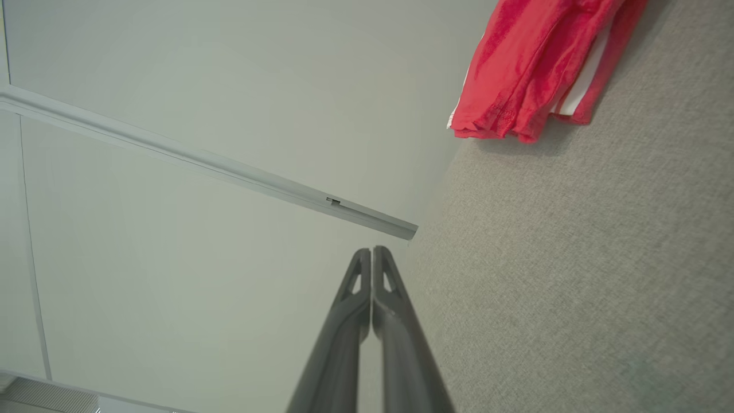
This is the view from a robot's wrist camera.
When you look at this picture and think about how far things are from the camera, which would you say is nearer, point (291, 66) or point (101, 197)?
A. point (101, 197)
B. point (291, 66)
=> B.
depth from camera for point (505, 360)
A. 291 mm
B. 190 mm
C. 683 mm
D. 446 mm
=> B.
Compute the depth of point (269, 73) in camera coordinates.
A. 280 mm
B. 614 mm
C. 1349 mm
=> B.
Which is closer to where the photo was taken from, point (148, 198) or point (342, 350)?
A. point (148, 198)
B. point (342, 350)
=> B.
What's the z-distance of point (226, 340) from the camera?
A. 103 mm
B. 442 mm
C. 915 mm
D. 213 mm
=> C.
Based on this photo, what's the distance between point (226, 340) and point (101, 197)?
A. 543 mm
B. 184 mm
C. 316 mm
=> A.
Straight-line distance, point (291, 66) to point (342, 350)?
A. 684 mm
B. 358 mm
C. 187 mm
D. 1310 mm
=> A.
